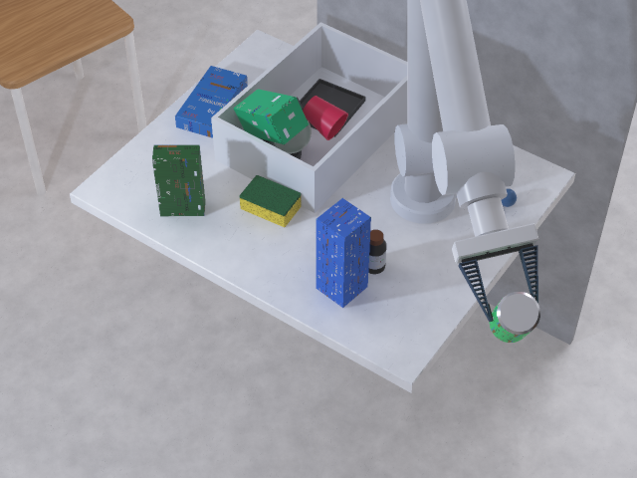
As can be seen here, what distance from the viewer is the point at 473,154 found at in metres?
1.89

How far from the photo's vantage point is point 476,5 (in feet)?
8.98

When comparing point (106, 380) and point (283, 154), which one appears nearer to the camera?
point (283, 154)

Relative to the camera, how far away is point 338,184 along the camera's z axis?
2.48 meters

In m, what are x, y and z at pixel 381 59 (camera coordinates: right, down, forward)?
(0.136, -0.387, 2.596)

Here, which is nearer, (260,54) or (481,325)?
(260,54)

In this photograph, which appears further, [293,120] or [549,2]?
[549,2]

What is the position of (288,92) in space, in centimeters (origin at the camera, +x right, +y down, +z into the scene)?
(-6.7, -32.4, 265.6)

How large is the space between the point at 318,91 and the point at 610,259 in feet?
4.15

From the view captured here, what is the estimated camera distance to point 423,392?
126.63 inches

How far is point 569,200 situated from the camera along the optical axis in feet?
9.71

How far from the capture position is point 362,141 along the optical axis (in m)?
2.48

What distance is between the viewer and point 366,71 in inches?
104.32

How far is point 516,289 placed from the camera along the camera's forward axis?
3305 millimetres

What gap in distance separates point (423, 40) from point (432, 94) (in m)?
0.11

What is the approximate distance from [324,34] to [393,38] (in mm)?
351

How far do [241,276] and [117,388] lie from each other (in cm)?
102.7

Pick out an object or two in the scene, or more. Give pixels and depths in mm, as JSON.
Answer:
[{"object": "box", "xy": [209, 100], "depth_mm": 2613}, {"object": "cup", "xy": [324, 117], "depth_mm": 2461}]
